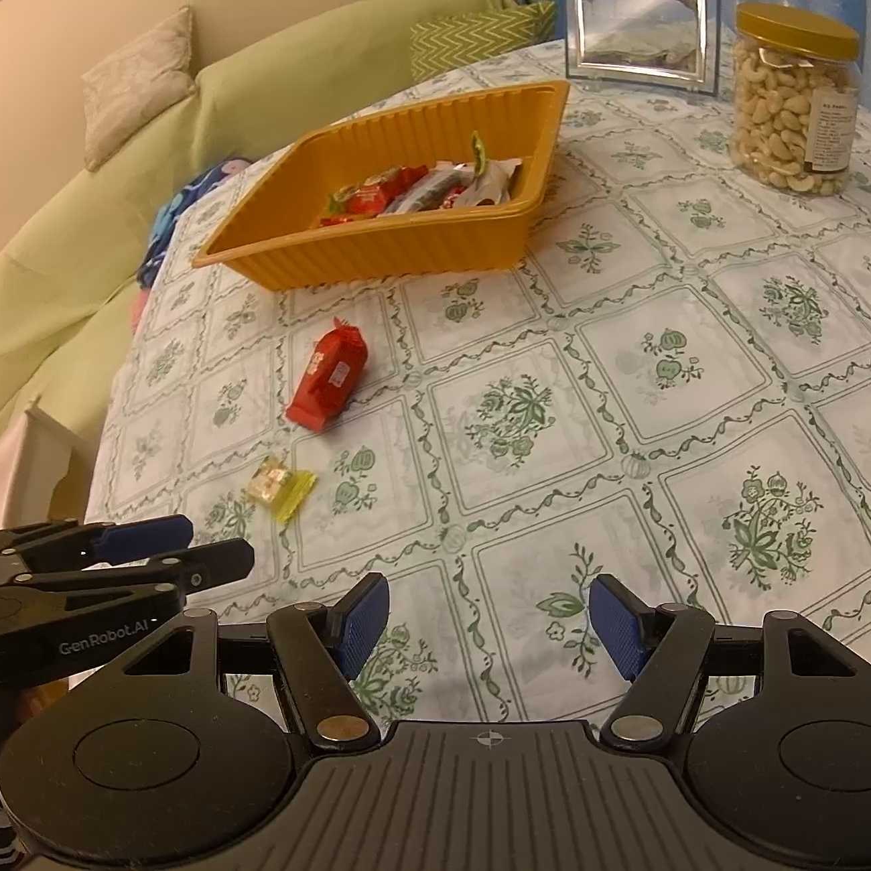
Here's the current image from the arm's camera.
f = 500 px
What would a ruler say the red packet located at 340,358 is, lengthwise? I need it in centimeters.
Approximately 6.3 cm.
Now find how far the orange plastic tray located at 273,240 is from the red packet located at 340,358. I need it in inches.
roughly 4.4 in
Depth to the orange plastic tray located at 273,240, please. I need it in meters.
0.289 m or so.
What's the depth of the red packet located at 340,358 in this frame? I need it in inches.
About 10.5 in from the camera.
